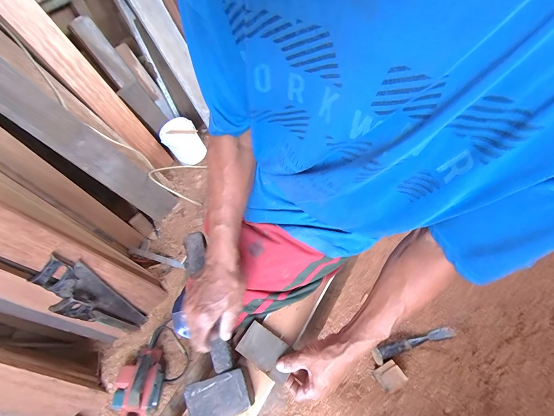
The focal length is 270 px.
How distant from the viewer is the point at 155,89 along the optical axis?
1560mm

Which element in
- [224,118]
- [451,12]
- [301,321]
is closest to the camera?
[451,12]

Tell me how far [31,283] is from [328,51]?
91.4 centimetres

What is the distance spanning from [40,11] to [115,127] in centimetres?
68.3

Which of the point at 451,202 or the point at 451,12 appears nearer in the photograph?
the point at 451,12

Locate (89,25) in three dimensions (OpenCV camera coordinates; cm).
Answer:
(-96.2, -93.9, 133.5)

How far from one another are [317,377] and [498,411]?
0.48 metres

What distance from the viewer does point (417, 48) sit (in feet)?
0.58

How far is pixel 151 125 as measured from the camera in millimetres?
1498

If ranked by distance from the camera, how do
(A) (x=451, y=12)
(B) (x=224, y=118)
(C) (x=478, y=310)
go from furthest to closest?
(C) (x=478, y=310) → (B) (x=224, y=118) → (A) (x=451, y=12)

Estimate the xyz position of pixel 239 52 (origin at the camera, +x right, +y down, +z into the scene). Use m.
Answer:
(-0.039, -0.158, 0.268)

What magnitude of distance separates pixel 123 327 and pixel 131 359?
0.12m

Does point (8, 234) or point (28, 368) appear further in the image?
point (28, 368)

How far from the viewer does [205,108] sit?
1.51 meters

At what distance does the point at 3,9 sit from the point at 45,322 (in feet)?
5.03

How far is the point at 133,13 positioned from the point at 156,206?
1031mm

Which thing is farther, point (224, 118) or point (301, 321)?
point (301, 321)

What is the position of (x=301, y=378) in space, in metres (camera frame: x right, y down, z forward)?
(0.042, 0.294, 0.462)

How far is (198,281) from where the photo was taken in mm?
413

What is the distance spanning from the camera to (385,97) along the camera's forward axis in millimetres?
208

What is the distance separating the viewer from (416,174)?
0.26 meters

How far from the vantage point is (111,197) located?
1229mm

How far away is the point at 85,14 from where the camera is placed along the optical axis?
1313 millimetres
